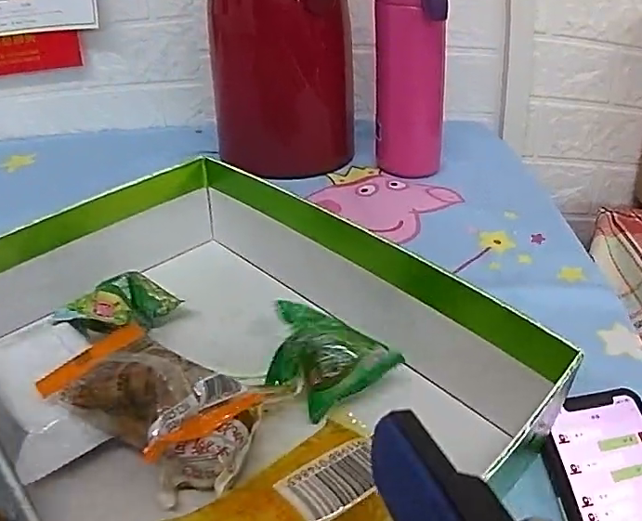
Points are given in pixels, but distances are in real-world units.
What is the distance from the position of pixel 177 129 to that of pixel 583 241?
544 mm

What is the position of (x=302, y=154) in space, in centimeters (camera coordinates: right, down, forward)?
(-1.5, -9.6, 51.8)

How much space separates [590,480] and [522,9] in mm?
497

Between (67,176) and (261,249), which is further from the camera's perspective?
(67,176)

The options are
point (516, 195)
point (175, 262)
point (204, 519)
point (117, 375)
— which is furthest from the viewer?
point (516, 195)

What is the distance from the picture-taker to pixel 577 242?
425mm

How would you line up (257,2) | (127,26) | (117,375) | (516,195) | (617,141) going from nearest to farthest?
(117,375)
(257,2)
(516,195)
(127,26)
(617,141)

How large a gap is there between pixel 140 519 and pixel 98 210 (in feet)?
0.65

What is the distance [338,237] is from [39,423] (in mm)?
183

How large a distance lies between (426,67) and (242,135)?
18.1 cm

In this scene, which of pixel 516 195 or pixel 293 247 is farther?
pixel 516 195

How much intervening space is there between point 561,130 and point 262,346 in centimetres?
50.2

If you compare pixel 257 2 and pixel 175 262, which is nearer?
pixel 175 262

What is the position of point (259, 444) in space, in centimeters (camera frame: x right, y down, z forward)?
(-2.6, 8.7, 26.2)

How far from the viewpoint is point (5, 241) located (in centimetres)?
29.7

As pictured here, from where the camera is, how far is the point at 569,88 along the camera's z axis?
0.61 metres

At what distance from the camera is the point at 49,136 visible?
62.9 cm

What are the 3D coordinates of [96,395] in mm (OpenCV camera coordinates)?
(-96, 59, 230)

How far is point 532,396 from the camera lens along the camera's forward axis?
252 mm

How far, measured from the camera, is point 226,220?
1.303ft

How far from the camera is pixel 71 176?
528 mm

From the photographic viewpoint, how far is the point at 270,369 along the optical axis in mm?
282

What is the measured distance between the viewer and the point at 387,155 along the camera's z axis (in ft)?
1.70
